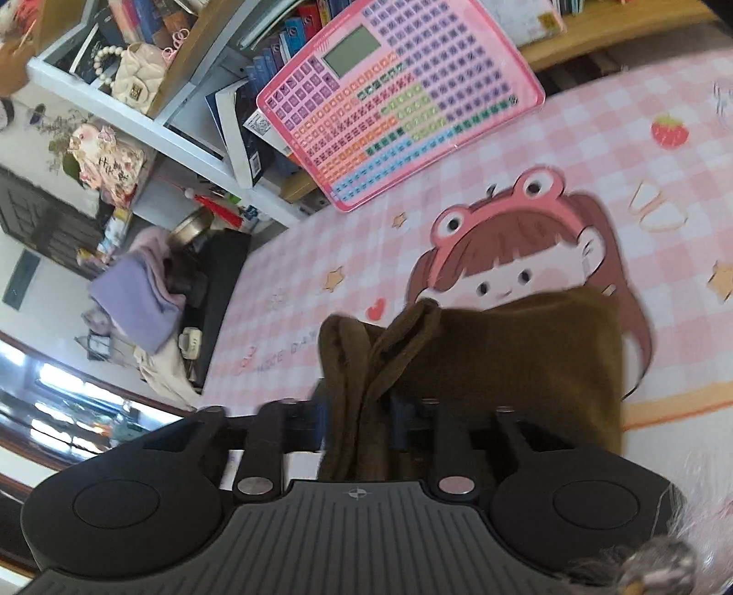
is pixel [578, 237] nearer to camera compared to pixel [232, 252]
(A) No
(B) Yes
B
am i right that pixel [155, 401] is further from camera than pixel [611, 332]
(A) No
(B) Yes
B
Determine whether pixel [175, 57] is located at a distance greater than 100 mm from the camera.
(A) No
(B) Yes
B
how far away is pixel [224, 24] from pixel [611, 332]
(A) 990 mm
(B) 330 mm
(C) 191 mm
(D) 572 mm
D
